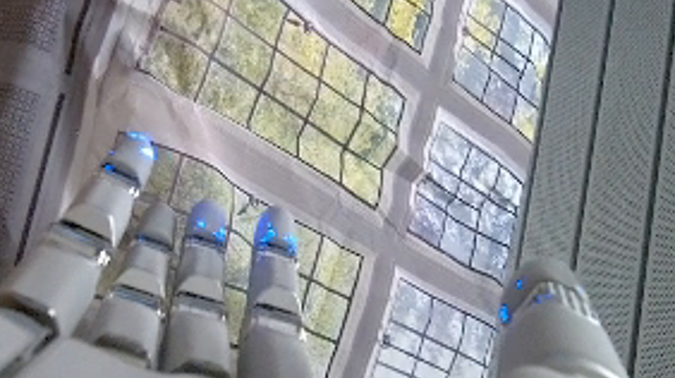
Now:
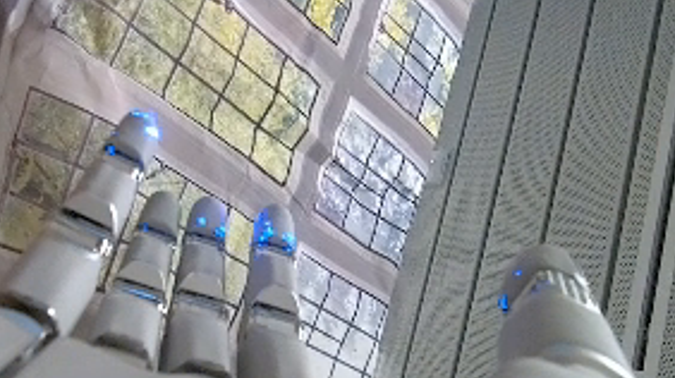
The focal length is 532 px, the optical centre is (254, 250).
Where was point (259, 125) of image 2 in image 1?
[346, 147]
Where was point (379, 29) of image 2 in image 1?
[463, 33]
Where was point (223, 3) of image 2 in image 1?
[302, 24]
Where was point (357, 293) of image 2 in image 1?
[462, 317]
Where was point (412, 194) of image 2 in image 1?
[511, 205]
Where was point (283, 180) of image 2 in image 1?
[375, 202]
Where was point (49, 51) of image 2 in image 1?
[134, 93]
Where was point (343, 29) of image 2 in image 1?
[426, 37]
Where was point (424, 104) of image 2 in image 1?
[517, 106]
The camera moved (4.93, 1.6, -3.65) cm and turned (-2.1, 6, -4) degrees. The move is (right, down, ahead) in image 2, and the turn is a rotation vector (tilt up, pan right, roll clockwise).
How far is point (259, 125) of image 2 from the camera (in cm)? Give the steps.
Same point in image 1: (346, 147)
Lens distortion: small, but non-square pixels can throw off triangulation
Estimated depth ~ 72.4 cm
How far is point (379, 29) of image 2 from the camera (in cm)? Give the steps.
Same point in image 1: (463, 33)
Lens distortion: small, but non-square pixels can throw off triangulation
Estimated depth ~ 84.1 cm
